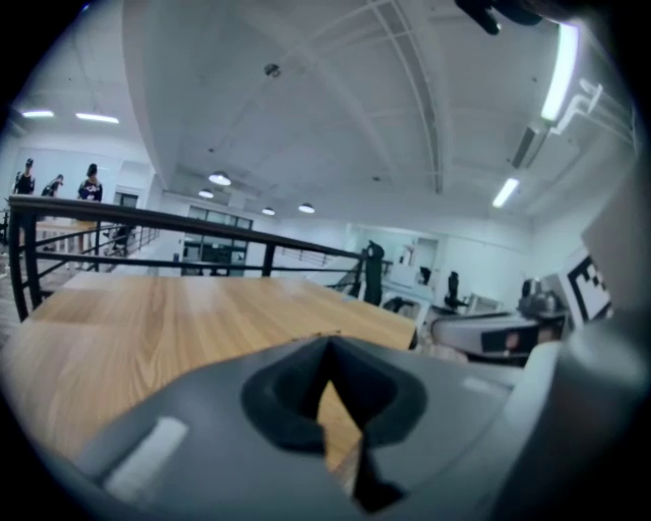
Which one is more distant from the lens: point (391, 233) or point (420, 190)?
point (391, 233)
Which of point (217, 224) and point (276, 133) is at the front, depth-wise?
point (217, 224)
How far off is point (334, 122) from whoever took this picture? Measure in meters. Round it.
2.4
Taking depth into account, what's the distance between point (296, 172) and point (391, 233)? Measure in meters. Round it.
3.8
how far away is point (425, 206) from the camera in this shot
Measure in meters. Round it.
3.9
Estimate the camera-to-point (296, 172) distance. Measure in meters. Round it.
4.4
